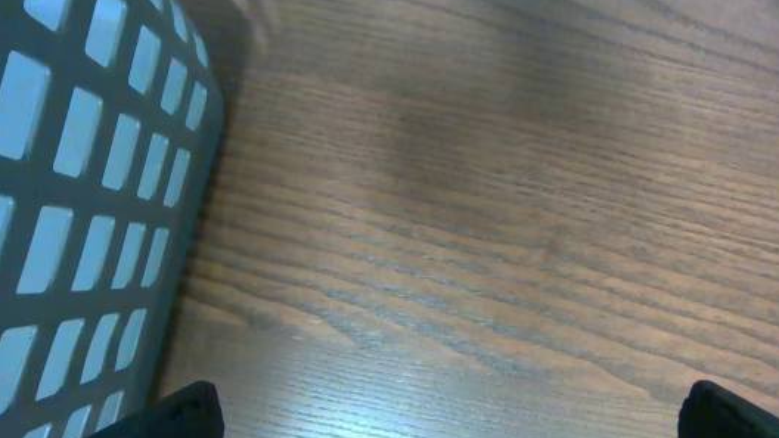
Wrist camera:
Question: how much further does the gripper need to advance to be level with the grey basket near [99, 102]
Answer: 8.2 cm

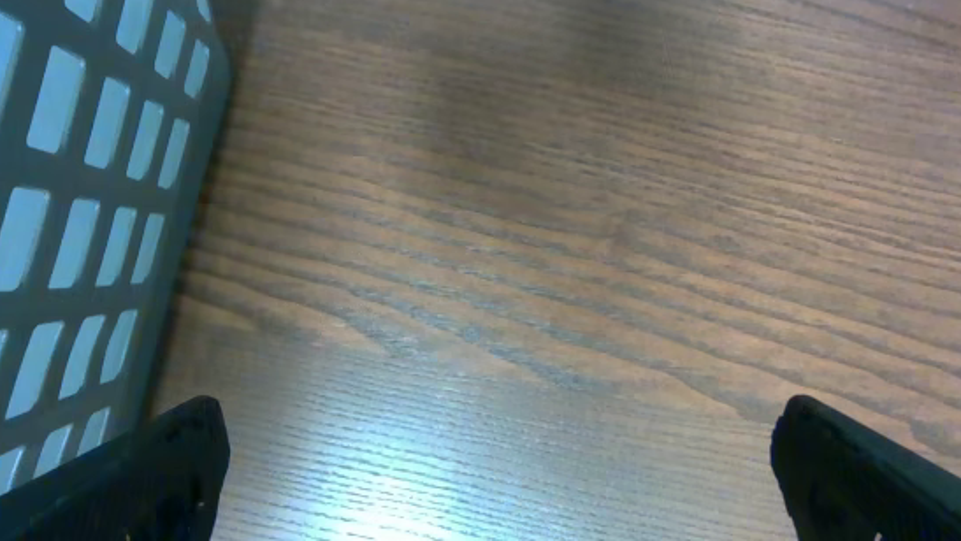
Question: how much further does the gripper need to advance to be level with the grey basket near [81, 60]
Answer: 8.2 cm

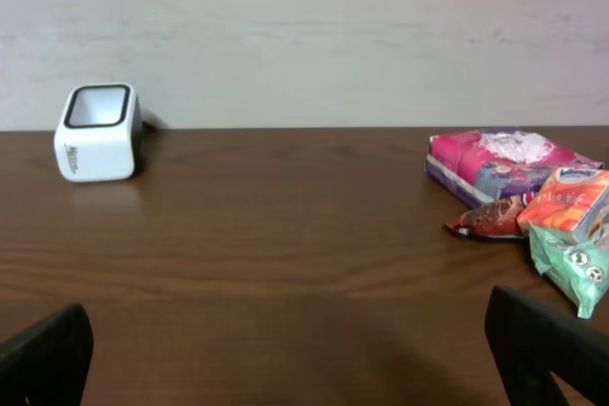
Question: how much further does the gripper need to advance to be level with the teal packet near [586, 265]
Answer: 17.9 cm

